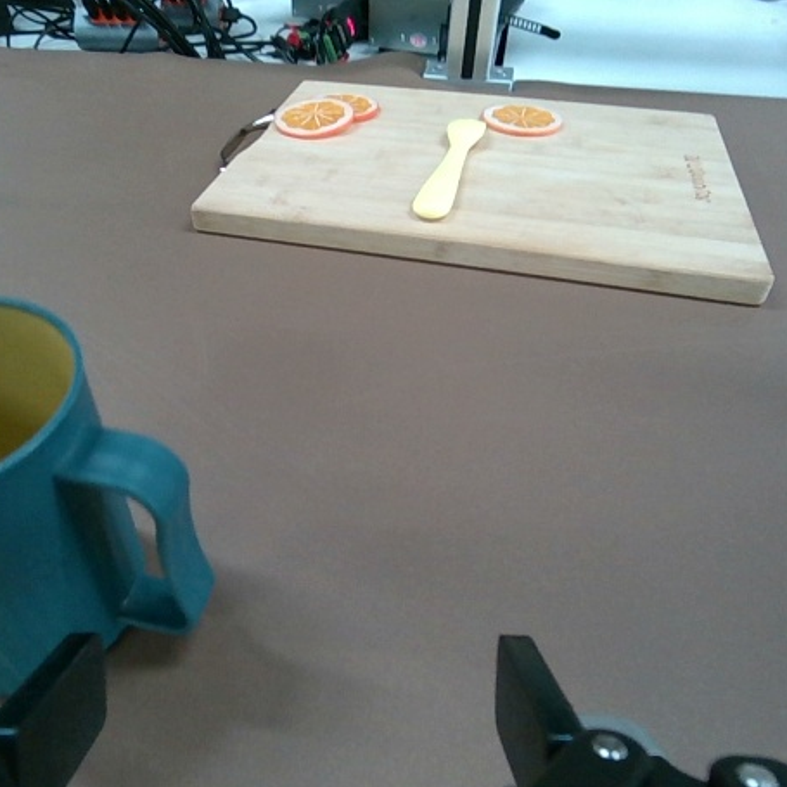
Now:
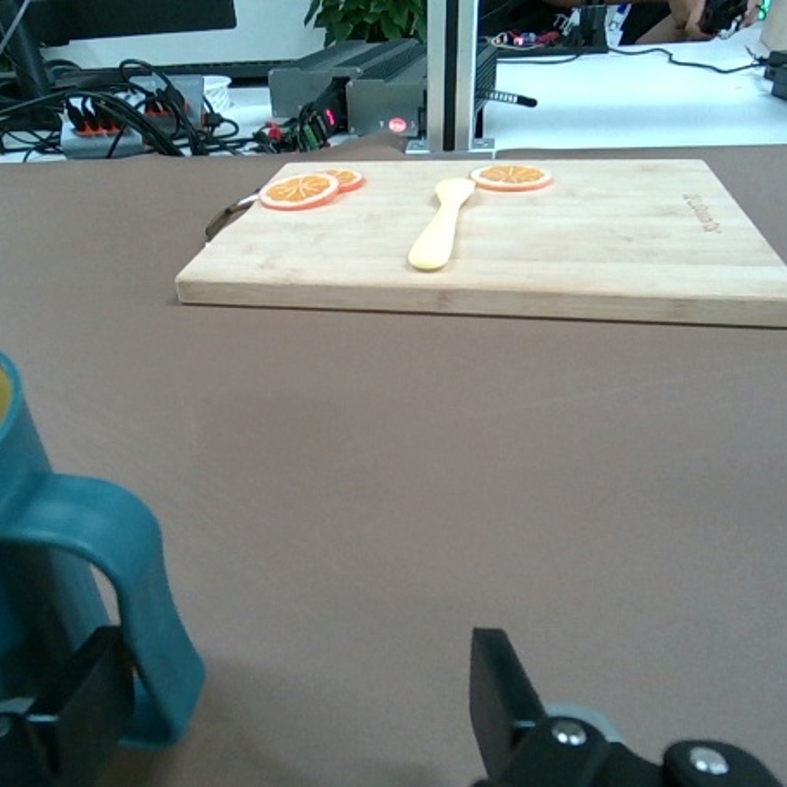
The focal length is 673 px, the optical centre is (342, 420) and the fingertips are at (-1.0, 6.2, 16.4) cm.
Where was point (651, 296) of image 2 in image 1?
[632, 265]
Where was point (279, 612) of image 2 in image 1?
[275, 530]
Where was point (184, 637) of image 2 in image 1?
[199, 550]
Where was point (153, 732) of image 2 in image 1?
[172, 621]
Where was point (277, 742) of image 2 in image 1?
[269, 635]
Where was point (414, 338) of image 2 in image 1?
[410, 285]
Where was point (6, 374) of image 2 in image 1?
[68, 342]
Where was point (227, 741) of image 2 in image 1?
[230, 630]
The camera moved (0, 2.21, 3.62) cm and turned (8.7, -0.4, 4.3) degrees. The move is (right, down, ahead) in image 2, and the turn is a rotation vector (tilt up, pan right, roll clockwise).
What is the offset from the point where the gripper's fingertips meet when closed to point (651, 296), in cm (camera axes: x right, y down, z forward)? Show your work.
In image 1: (632, 265)
Lens distortion: small
With the camera's turn undone = (632, 265) rotated by (-8.7, 0.4, -4.3) degrees = (622, 349)
Shift in y = 349 − 296 = 53 px
Pixels from centre = 349 − 420 = -71 px
Depth = (focal length × move down − pixels from centre × move ahead) / shift = (673 × 2.21 − (-71) × 3.62) / 53 = (1487.33 − (-257.02)) / 53 = 1744.35 / 53 = 32.9 cm
Right of the camera = (x − centre x) × depth / focal length = (651 − 342) × 32.9 / 673 = 15.1 cm
Down from the camera = (y − centre y) × depth / focal length = (296 − 420) × 32.9 / 673 = -6.1 cm
Offset = (right, down, depth) − fingertips = (15.1, -6.1, 32.9) − (-1.0, 6.2, 16.4) = (16.1, -12.3, 16.5) cm
Between the fingers? no
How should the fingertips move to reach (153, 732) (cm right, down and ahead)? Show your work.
In image 1: (172, 621)
Lens distortion: small
With the camera's turn undone = (172, 621) rotated by (-8.7, 0.4, -4.3) degrees = (187, 751)
Shift in x = 187 − 153 = 34 px
Pixels from centre = 187 − 342 = -155 px
Depth = (focal length × move right − pixels from centre × move ahead) / shift = (673 × 0 − (-155) × 3.62) / 34 = (0 − (-561.1)) / 34 = 561.1 / 34 = 16.5 cm
Right of the camera = (x − centre x) × depth / focal length = (153 − 342) × 16.5 / 673 = -4.6 cm
Down from the camera = (y − centre y) × depth / focal length = (732 − 420) × 16.5 / 673 = 7.6 cm
Offset = (right, down, depth) − fingertips = (-4.6, 7.6, 16.5) − (-1.0, 6.2, 16.4) = (-3.6, 1.4, 0.1) cm
Between the fingers? maybe
